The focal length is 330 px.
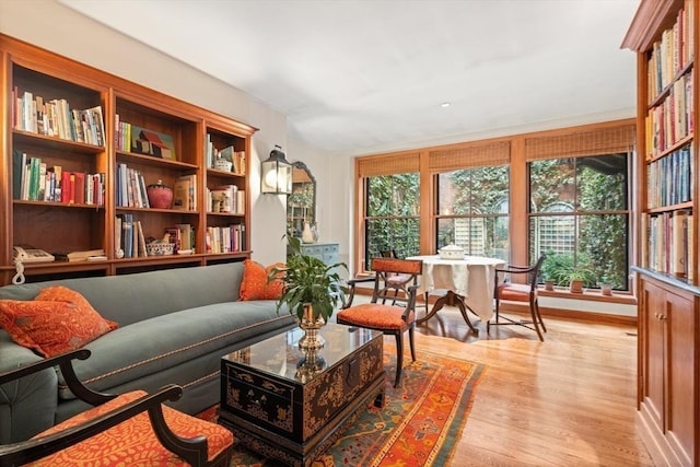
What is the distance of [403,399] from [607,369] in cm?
184

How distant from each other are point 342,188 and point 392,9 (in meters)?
3.89

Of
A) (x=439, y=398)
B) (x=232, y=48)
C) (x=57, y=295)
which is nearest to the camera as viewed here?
(x=57, y=295)

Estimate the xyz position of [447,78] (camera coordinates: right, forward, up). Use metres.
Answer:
(0.94, 3.18, 1.48)

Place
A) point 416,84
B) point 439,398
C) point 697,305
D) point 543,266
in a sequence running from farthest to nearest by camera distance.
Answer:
point 543,266 → point 416,84 → point 439,398 → point 697,305

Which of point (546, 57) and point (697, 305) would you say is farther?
point (546, 57)

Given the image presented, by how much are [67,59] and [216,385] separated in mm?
2340

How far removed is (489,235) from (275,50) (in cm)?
376

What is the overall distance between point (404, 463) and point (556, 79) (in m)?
3.50

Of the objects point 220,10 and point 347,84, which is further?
point 347,84

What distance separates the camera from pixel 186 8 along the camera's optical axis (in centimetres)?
221

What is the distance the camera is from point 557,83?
3.29 metres

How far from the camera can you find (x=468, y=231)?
5.06 meters

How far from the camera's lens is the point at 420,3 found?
215 centimetres

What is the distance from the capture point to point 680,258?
5.00ft

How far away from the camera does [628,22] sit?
2314 mm

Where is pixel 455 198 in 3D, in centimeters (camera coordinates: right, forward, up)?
(165, 521, 55)

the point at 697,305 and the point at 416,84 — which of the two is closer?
the point at 697,305

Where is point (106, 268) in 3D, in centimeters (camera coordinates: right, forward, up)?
(-179, 244, -26)

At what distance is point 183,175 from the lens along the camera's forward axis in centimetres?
316

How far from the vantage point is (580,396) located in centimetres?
228

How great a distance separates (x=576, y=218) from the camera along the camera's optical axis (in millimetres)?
4344

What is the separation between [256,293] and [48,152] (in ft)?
5.96
